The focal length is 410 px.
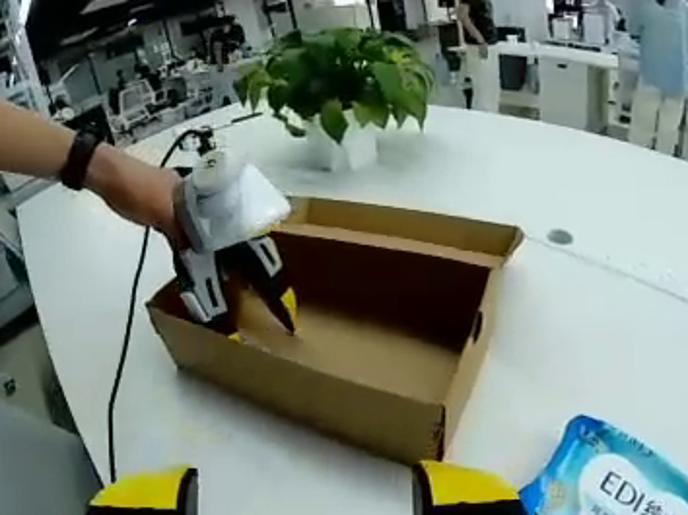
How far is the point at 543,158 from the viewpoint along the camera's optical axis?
0.76 m

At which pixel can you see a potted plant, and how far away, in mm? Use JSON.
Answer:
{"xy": [339, 86], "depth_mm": 681}

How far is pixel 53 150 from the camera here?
0.920 feet

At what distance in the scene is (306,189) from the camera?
76.5 centimetres

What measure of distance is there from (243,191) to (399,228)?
291mm

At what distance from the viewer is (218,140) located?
4.051 ft

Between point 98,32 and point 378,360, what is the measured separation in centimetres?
629.9

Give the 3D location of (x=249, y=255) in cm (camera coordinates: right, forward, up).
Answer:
(-8.6, 37.0, 0.2)

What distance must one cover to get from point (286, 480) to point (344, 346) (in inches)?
5.92

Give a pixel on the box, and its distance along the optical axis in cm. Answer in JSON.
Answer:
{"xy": [350, 356], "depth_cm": 38.6}

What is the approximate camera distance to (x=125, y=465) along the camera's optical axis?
30.1cm

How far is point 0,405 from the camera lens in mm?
260

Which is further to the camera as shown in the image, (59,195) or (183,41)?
(183,41)

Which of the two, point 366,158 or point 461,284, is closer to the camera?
point 461,284

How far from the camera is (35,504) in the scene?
0.660 feet

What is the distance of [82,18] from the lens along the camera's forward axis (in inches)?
164.58

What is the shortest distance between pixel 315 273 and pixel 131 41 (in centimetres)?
616.6

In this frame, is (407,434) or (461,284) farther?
(461,284)

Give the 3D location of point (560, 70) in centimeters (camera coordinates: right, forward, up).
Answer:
(163.5, 252.0, 140.7)
